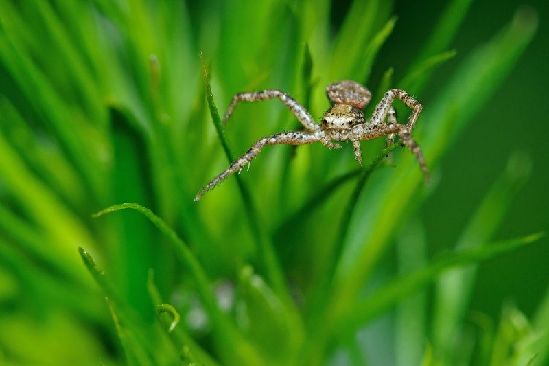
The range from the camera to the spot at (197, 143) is 0.062 meters.
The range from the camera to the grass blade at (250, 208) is 0.057 meters.
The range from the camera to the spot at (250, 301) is 0.060 meters.
